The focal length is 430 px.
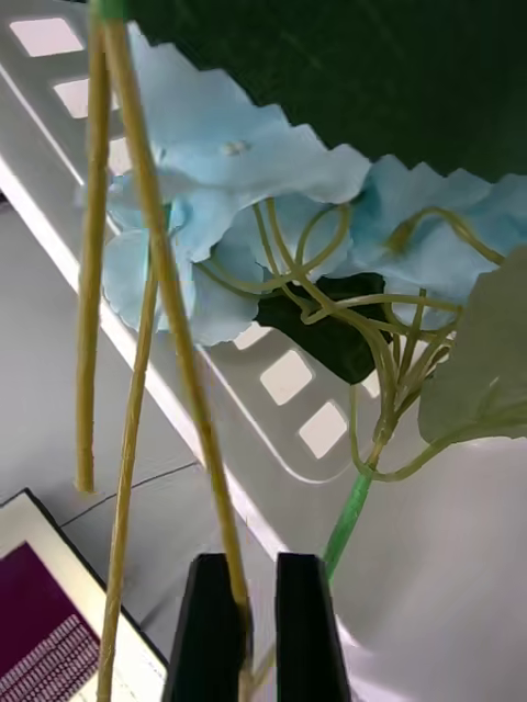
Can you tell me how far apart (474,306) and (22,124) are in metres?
0.148

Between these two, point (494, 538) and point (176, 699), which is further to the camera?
point (494, 538)

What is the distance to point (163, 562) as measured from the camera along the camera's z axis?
144.0 cm

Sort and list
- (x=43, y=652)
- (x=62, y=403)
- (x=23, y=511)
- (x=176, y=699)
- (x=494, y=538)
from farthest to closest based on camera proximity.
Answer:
1. (x=62, y=403)
2. (x=23, y=511)
3. (x=43, y=652)
4. (x=494, y=538)
5. (x=176, y=699)

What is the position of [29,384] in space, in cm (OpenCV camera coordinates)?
(-78.3, 11.2, 144.6)

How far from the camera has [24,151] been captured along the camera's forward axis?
138 millimetres

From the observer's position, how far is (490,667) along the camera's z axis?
117mm

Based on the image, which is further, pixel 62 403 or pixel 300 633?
pixel 62 403

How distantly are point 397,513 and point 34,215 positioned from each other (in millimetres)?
172

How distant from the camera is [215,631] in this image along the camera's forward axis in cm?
8.4

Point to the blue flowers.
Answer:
(273,163)

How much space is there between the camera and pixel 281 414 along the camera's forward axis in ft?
0.517

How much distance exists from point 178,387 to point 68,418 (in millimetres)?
1489

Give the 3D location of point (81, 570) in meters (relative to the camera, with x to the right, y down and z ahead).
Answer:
(-0.512, 0.629, 1.219)

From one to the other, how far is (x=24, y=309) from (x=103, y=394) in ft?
1.334

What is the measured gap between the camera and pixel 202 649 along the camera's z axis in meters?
0.081

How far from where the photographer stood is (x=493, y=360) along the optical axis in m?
0.087

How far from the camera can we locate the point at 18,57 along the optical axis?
14.4 cm
